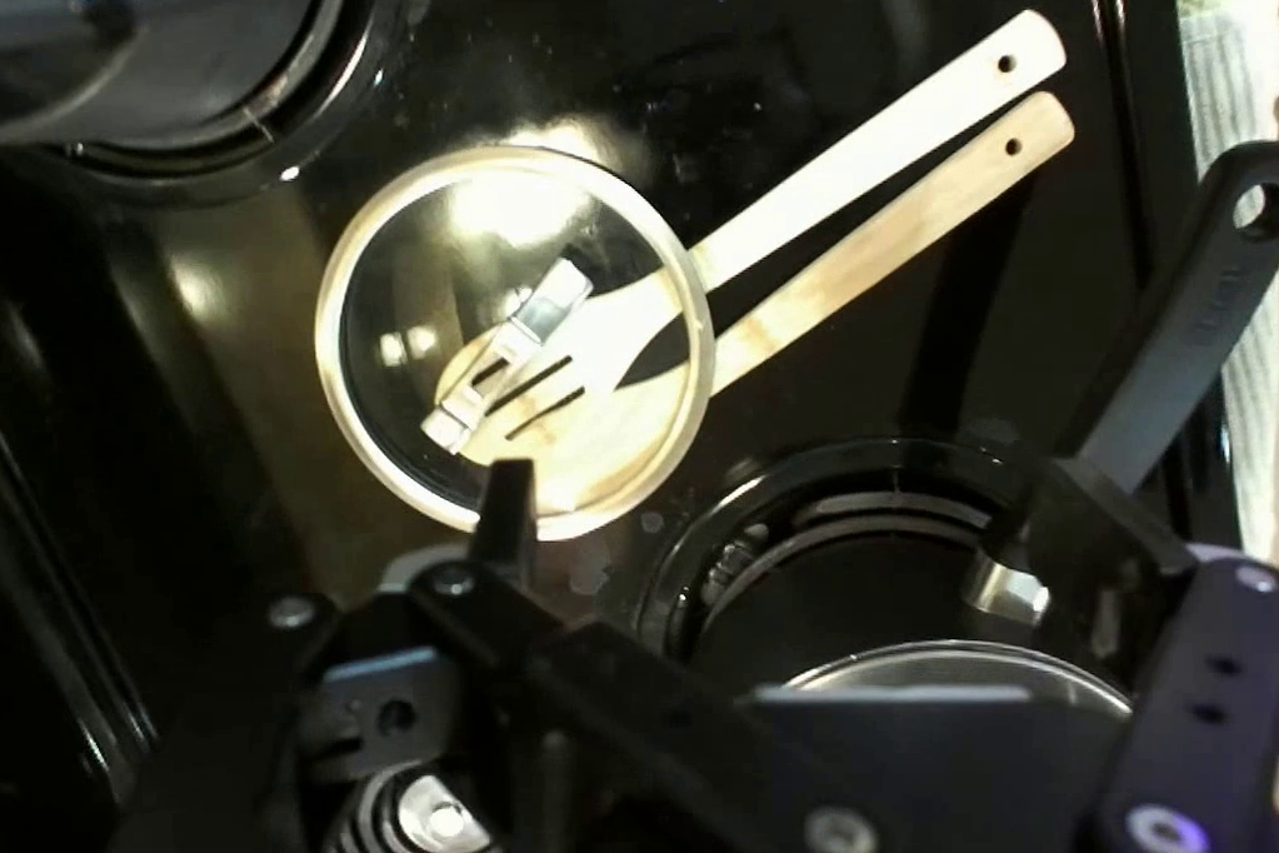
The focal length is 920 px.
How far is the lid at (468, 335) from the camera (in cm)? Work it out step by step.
Actual size ≈ 17.5 cm
Endpoints: (317, 317), (712, 364)
Size in the image = √((712 - 317)² + (364 - 317)²) = 398 px
Distance from the camera = focal length · actual size / size in the image = 920 · 17.5 / 398 = 40.5 cm
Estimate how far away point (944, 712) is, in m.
0.095
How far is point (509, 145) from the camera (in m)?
0.385
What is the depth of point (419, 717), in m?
0.114
